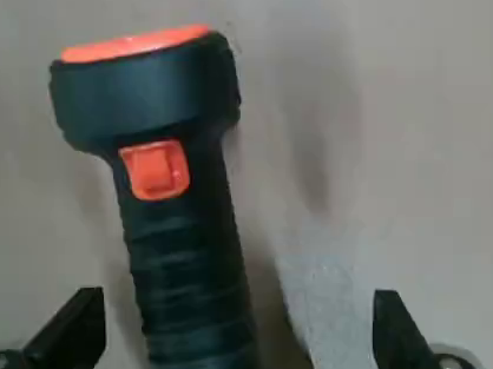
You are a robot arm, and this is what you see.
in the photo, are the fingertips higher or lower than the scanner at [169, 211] lower
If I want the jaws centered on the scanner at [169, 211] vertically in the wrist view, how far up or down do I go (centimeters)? up 3.9 centimeters
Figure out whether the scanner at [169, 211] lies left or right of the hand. left
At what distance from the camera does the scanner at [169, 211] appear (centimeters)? 11.6 centimeters
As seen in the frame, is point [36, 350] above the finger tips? no
